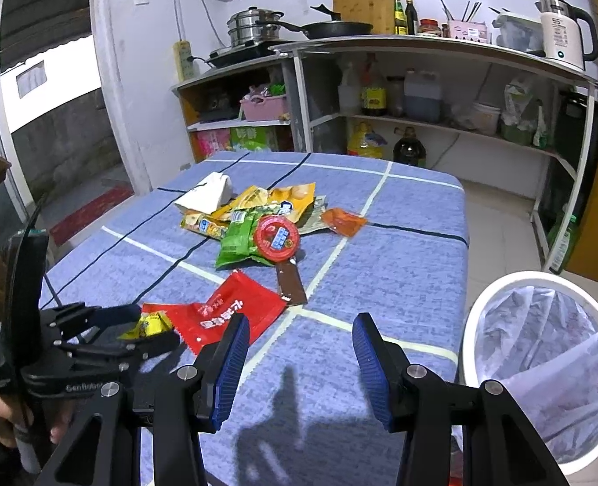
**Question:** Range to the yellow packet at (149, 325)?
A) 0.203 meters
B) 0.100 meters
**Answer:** A) 0.203 meters

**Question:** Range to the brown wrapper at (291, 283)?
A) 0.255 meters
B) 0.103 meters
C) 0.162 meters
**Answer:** A) 0.255 meters

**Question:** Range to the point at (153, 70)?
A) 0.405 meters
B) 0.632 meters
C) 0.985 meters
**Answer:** C) 0.985 meters

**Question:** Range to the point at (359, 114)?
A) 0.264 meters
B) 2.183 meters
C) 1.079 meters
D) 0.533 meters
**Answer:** C) 1.079 meters

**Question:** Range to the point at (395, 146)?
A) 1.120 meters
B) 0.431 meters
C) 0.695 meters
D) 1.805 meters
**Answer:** A) 1.120 meters

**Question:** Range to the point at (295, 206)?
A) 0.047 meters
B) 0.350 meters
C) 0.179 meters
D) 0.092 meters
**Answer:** B) 0.350 meters

